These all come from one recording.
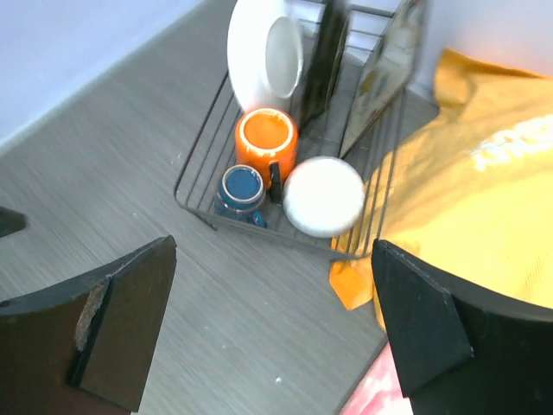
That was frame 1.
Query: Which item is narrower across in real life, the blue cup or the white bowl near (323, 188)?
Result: blue cup
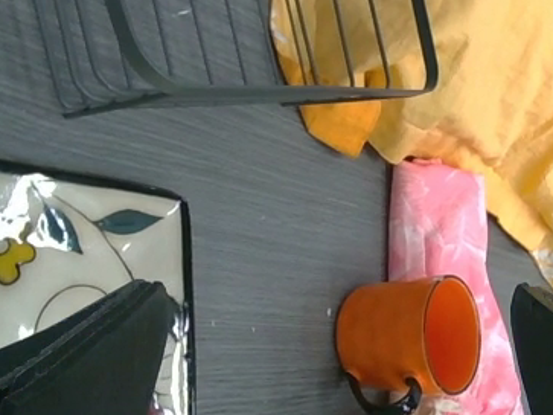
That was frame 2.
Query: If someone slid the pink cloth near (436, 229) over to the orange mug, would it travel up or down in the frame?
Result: down
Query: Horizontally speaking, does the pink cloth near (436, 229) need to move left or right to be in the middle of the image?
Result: left
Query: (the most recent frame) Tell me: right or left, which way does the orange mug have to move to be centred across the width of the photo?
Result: left
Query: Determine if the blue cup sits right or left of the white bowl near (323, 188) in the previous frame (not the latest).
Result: left
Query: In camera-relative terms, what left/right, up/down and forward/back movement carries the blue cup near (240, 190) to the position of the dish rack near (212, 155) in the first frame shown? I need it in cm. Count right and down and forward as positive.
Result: (-6.3, -6.5, 14.2)
